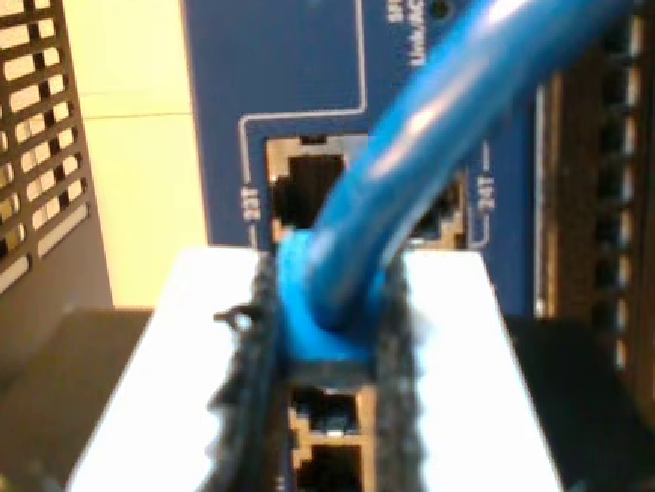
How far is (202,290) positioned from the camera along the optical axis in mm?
96

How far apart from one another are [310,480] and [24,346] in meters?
0.328

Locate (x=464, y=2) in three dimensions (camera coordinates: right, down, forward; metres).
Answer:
(0.017, -0.030, 0.113)

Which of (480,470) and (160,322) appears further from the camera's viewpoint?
(160,322)

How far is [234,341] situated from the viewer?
87mm

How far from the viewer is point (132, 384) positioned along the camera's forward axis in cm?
8.0

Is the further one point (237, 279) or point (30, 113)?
point (30, 113)

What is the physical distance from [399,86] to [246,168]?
0.89 inches

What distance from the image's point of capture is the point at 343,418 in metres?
0.133

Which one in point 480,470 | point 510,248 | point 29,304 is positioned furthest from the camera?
point 29,304

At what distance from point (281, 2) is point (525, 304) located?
51 mm

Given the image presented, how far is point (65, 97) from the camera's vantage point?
0.508 meters

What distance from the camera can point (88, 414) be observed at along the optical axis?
0.076m

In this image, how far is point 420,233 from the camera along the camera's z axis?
4.84 inches

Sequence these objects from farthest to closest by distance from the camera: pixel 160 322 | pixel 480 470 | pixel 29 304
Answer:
pixel 29 304, pixel 160 322, pixel 480 470

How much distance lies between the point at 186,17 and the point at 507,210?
0.156 ft

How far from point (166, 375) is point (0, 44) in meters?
0.380

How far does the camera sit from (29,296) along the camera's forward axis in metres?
0.441

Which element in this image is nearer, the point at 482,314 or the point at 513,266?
the point at 482,314

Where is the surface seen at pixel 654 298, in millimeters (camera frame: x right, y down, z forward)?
(40, 6, 111)

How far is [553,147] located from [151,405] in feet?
0.187

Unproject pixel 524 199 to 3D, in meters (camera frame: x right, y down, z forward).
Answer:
(0.026, -0.006, 0.120)

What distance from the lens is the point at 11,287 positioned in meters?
0.422
